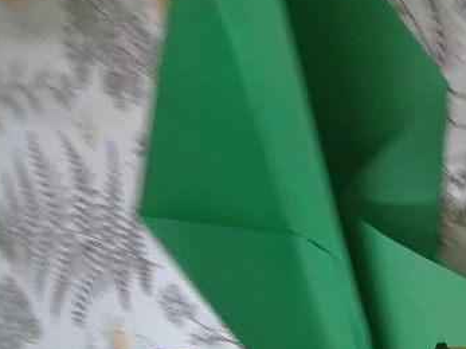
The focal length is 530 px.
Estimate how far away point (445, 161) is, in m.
0.15
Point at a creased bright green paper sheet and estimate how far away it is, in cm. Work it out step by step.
Location: (290, 196)
Opposite edges: (195, 283), (446, 92)
Span in the image = sqrt((446 - 195)^2 + (283 - 92)^2) = 315 px
Actual span: about 9.1 cm
Depth = focal length * actual span / span in the image = 530 * 9.1 / 315 = 15.3 cm
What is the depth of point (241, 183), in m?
0.17
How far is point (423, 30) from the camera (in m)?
0.15
